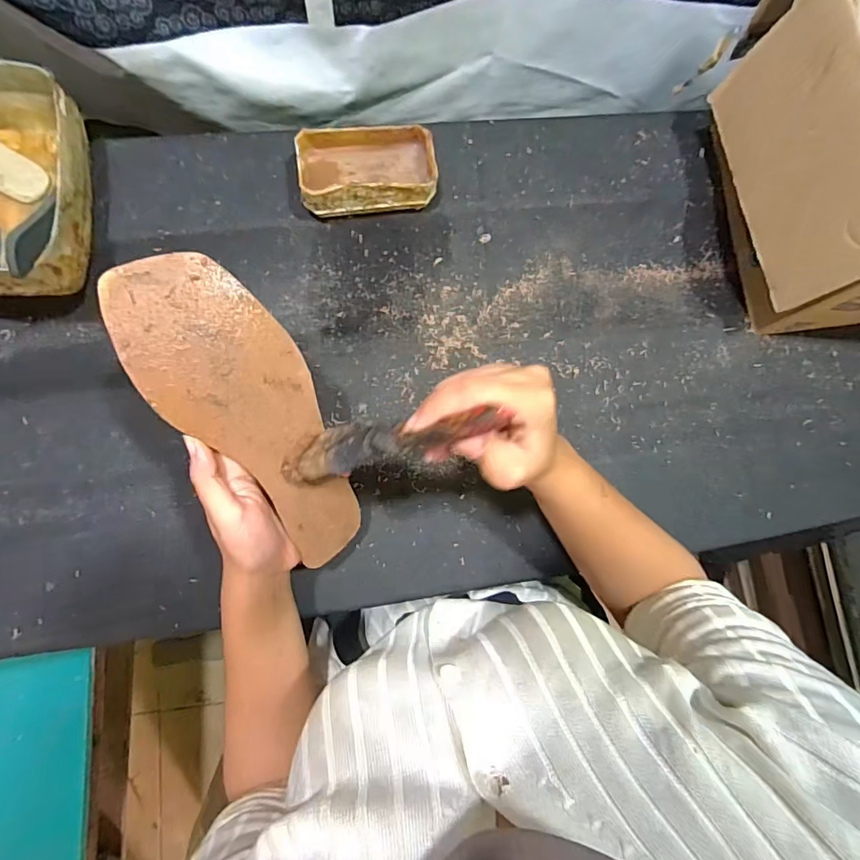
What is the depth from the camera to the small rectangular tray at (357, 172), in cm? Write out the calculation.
Edge pixels: (297, 176), (437, 166)
Real size parallel to the image plane ≈ 13.5 cm
Apparent size = √((437 − 297)² + (176 − 166)²) = 140 px
Focal length ≈ 480 px
Depth = focal length × real size ÷ apparent size = 480 × 13.5 ÷ 140 = 46.3 cm
